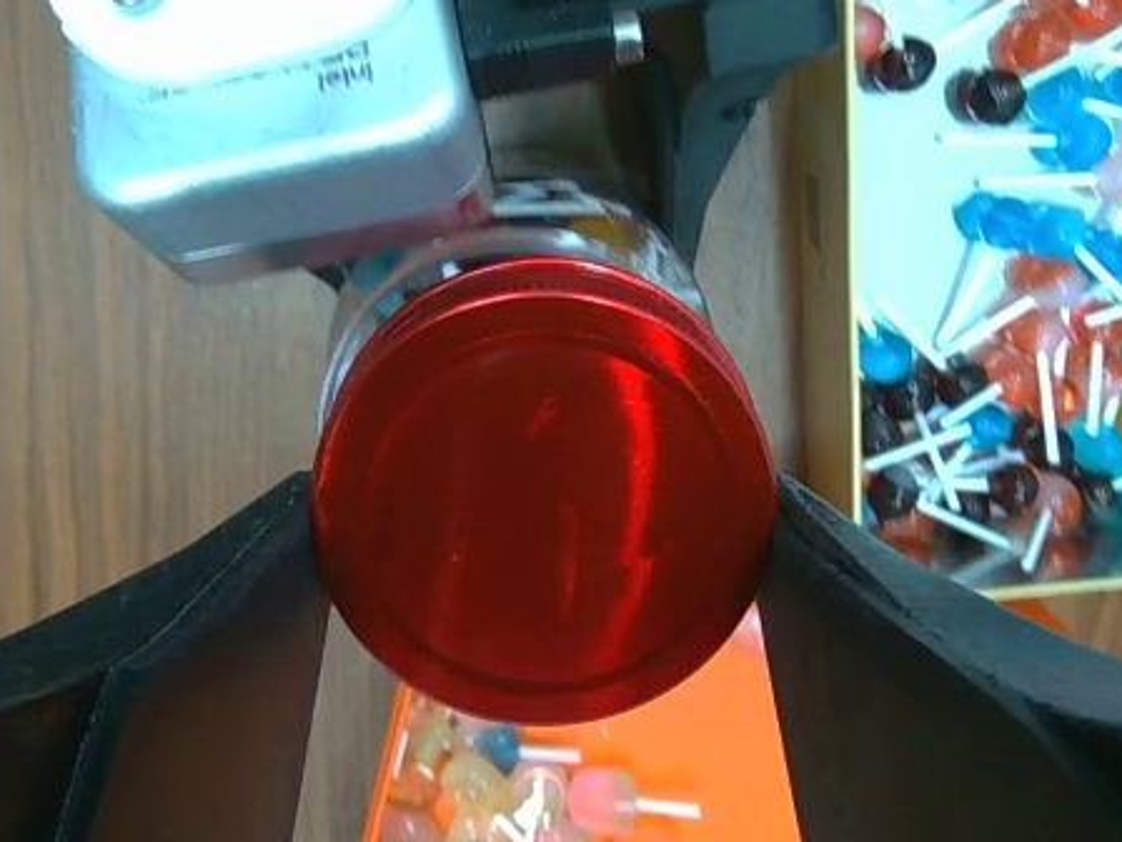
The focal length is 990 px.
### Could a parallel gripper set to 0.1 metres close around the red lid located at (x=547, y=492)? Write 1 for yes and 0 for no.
1

